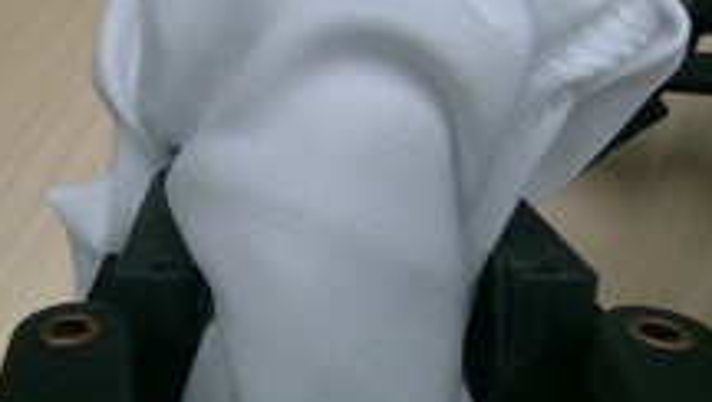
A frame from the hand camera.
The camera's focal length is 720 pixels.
Operator: For this image, determine the depth of the point at (380,354). Measure in meters.
Robot: 0.074
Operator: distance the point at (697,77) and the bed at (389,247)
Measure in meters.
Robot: not in this picture
Operator: What distance is the point at (258,327) from the camera at (meters)?
Robot: 0.071
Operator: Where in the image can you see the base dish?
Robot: no base dish visible
Operator: Where in the image do you see the white cloth, and how far from the camera (in meters)?
Robot: (357,166), 0.072 m
